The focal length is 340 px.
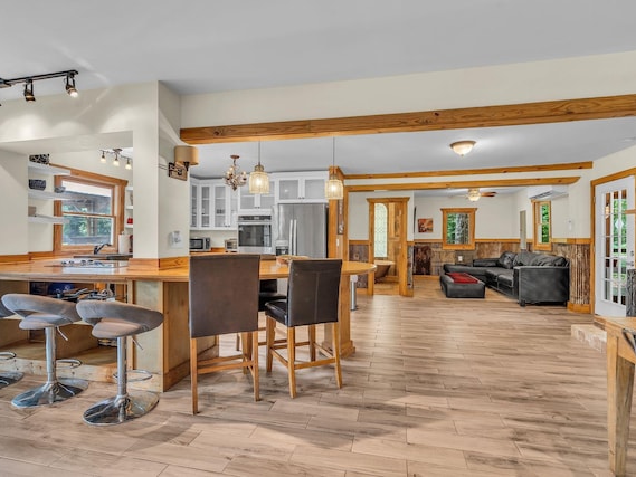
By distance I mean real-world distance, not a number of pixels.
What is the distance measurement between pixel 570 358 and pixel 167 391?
3668 millimetres

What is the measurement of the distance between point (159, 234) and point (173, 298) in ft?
1.93

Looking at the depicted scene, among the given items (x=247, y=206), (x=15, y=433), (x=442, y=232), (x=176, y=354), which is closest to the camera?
(x=15, y=433)

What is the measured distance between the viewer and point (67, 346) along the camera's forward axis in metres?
2.95

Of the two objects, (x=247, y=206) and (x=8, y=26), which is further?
(x=247, y=206)

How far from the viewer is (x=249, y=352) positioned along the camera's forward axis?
2.81 metres

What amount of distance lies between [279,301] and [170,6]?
87.0 inches

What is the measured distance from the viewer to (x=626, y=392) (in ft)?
5.32

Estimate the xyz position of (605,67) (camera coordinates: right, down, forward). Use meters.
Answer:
(2.11, -1.25, 2.47)

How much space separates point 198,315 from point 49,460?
1.01m

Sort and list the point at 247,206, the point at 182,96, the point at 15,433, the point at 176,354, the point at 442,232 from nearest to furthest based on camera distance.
the point at 15,433 < the point at 176,354 < the point at 182,96 < the point at 247,206 < the point at 442,232

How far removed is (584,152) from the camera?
15.4ft

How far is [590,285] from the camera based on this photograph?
5.31m

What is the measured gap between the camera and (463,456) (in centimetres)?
180

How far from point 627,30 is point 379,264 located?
6237 mm

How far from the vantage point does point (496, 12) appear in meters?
2.00

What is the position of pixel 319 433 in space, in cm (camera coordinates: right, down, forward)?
(1, 116, 201)

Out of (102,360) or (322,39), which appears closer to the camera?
(322,39)

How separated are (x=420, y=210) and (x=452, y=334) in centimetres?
605

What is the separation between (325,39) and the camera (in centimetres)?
229

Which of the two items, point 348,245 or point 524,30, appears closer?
point 524,30

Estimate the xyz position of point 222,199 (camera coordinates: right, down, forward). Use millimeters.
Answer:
(-1871, -769, 6708)

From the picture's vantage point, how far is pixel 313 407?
2322 millimetres
